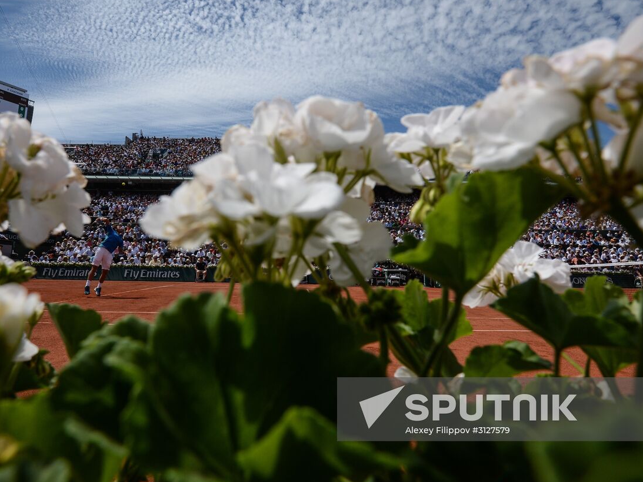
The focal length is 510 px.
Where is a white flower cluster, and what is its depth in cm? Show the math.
Position in the image: (290, 190)
Endpoints: (142, 222), (412, 165)
Apparent span = sqrt((412 - 142)^2 + (222 - 165)^2) = 276 px
Actual span ≈ 10.5 cm
Depth = focal length * actual span / apparent span = 510 * 10.5 / 276 = 19.4 cm
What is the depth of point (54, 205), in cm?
20.9
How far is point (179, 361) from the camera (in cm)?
18.8
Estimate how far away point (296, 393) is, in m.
0.190
